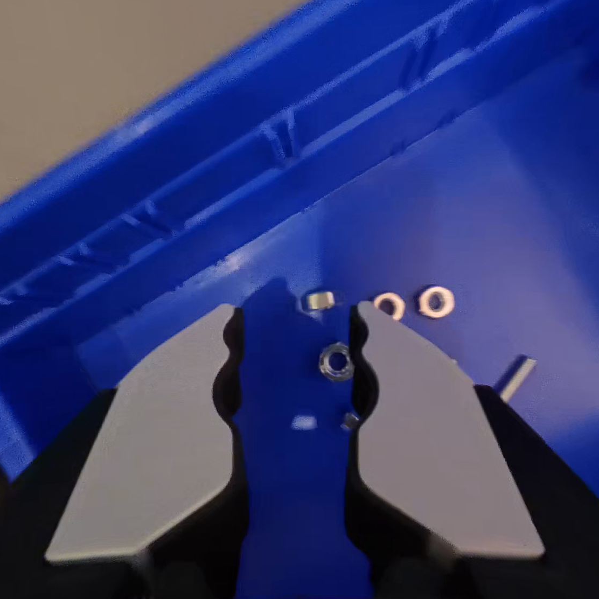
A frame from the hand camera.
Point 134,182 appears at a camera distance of 12 cm.
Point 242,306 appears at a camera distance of 20 cm.
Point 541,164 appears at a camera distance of 19 cm.
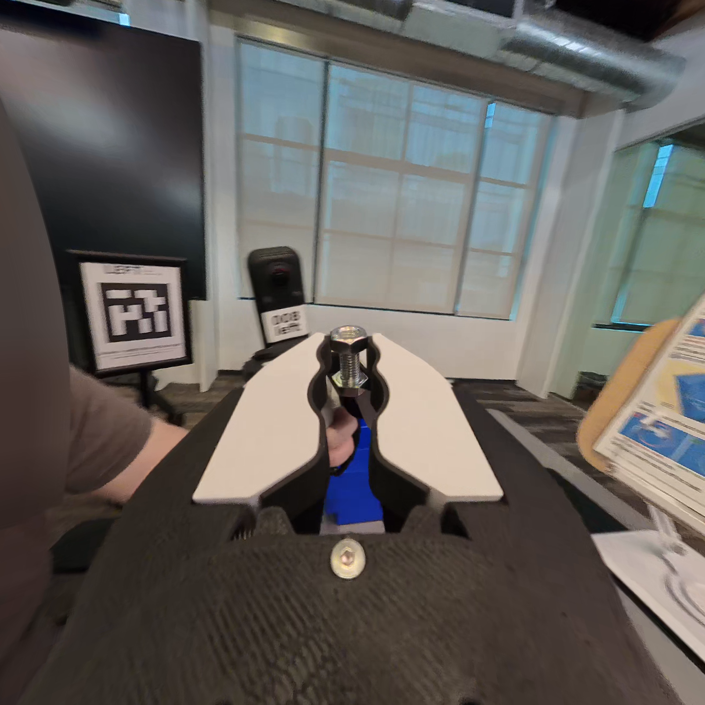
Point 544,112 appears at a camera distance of 290 cm.
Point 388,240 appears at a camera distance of 296 cm.
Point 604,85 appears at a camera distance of 225 cm.
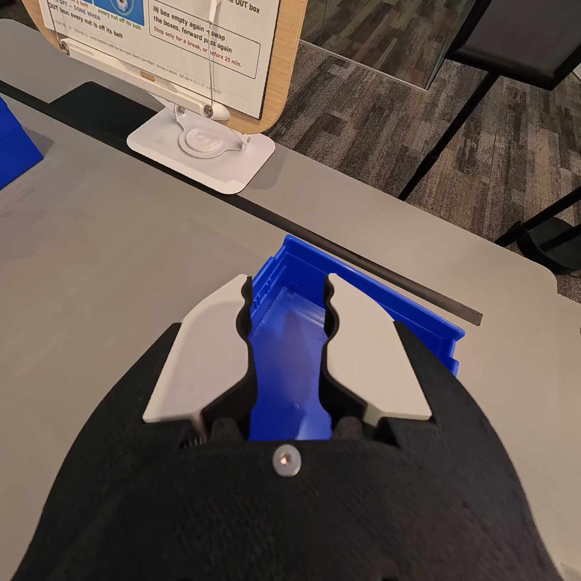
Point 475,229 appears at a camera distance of 145 cm.
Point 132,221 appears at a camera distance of 37 cm.
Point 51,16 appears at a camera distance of 28 cm.
